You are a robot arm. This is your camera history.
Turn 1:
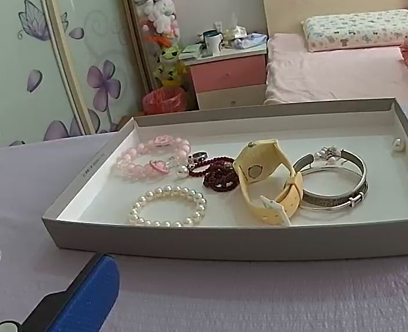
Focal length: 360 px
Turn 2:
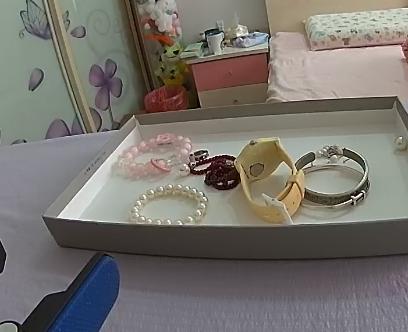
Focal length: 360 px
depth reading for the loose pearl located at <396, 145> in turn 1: 316 mm
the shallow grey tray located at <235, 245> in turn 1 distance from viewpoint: 243 mm
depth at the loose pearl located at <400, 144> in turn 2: 313 mm
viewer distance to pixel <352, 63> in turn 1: 1449 mm
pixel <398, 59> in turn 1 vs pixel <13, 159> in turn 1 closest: Pixel <13, 159> in turn 1
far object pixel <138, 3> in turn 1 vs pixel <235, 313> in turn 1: Pixel <138, 3> in turn 1
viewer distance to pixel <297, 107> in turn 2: 393 mm
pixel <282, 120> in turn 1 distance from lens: 402 mm
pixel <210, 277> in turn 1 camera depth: 250 mm
